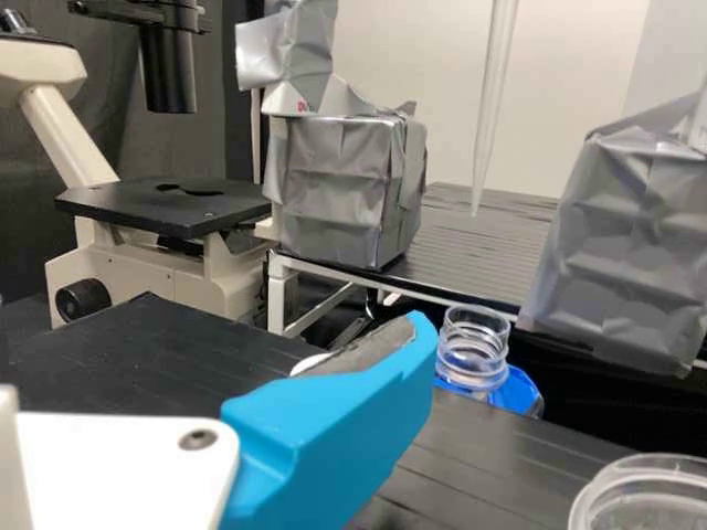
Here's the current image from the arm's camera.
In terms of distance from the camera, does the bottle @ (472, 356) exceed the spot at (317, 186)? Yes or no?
No
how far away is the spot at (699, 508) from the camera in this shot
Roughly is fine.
Roughly 17 cm.
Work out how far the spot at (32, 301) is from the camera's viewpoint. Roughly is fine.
About 66 cm.
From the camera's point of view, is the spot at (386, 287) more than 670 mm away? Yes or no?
No
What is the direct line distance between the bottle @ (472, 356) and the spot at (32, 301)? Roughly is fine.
I get 64 cm.
